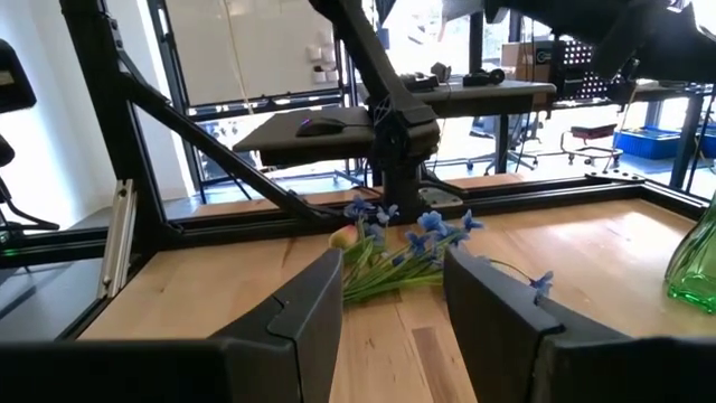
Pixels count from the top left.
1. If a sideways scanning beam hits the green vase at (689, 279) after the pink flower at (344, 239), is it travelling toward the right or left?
Right
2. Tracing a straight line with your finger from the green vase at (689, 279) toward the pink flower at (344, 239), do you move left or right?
Left
